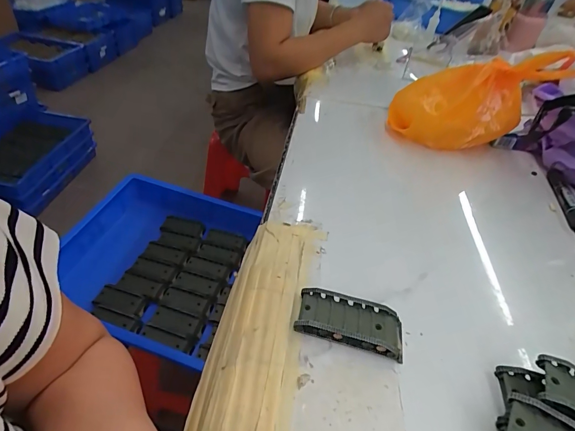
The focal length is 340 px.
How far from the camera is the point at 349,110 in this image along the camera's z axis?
0.652 meters

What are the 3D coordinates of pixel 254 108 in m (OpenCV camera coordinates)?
(-0.093, -0.296, 0.946)

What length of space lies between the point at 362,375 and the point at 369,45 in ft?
2.743

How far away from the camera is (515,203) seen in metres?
0.531

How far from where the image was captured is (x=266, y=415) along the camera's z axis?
0.852ft

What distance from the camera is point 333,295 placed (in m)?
0.340

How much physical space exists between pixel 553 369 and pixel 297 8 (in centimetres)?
82.8

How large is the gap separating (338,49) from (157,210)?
0.576 metres

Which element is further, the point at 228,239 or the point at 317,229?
the point at 228,239

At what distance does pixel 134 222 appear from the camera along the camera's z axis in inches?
30.56

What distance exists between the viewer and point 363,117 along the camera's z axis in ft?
2.139

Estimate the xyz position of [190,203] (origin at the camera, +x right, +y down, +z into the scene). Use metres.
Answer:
(-0.230, -0.028, 0.788)

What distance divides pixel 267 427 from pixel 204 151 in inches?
49.57

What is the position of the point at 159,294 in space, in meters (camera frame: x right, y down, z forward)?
(-0.251, 0.153, 0.648)

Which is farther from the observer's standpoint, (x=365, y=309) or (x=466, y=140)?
(x=466, y=140)

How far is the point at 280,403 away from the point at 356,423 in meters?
0.061

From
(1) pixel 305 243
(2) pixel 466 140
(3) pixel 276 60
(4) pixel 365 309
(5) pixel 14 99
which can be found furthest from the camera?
(5) pixel 14 99

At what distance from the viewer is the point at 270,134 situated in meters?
0.933

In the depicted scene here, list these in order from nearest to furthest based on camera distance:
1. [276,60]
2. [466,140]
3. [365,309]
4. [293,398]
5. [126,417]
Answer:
1. [126,417]
2. [293,398]
3. [365,309]
4. [466,140]
5. [276,60]

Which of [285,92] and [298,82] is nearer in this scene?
[298,82]

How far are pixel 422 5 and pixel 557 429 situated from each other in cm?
111.8

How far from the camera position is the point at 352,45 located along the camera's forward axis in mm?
853

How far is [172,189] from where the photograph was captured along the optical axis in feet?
2.566
